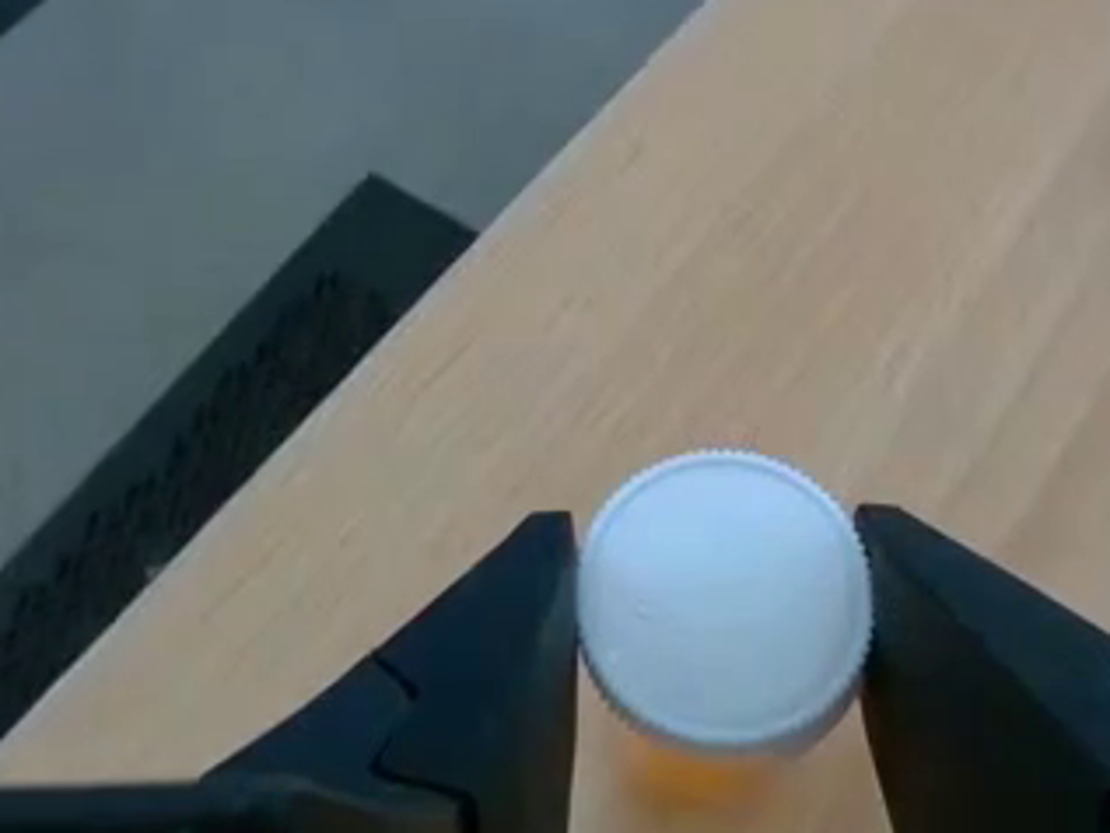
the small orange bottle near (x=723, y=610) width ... 2.6 cm
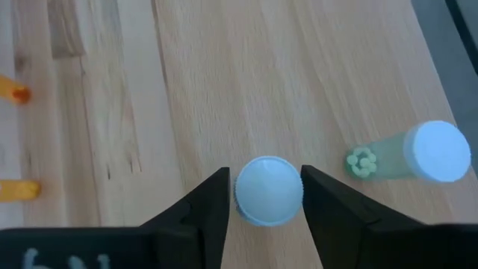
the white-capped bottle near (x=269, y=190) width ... 2.6 cm
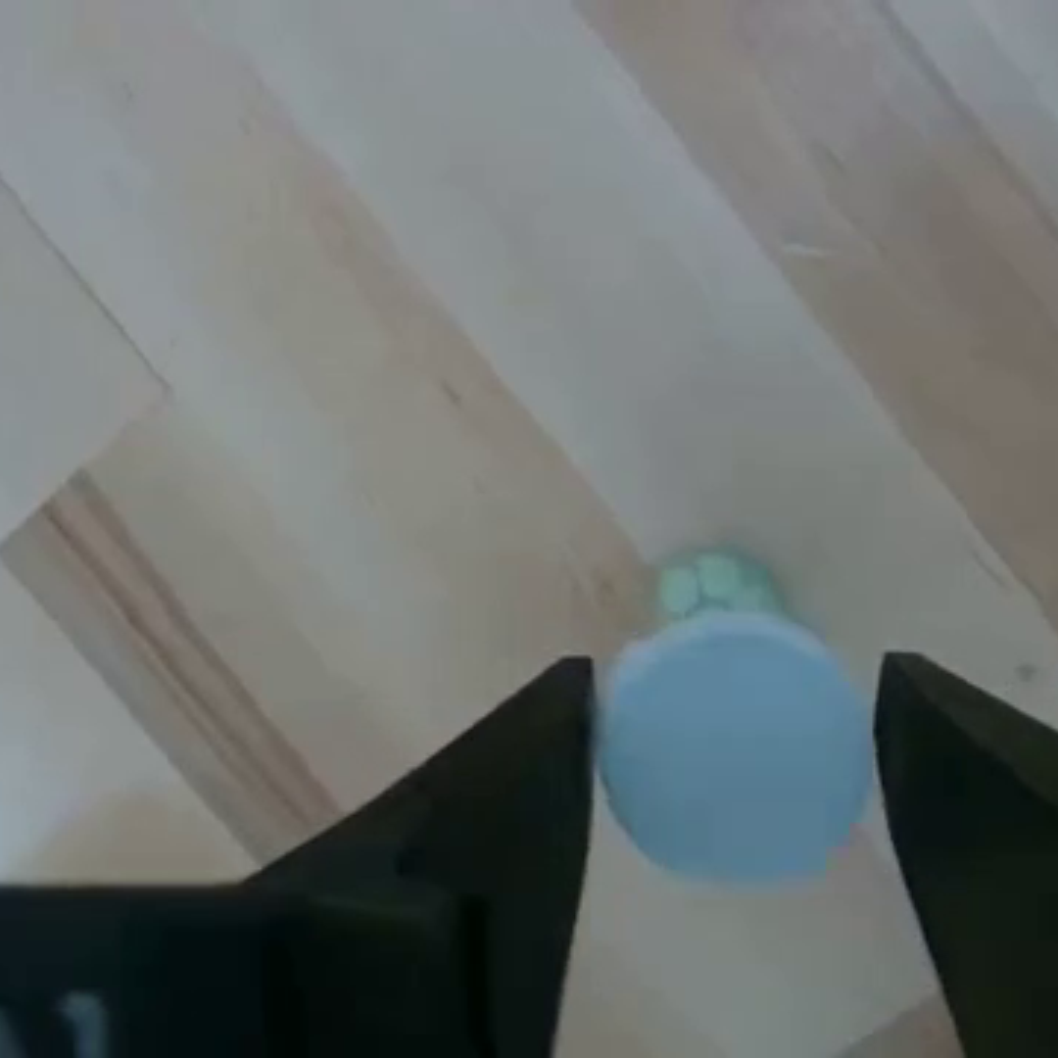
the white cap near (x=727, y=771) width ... 2.7 cm
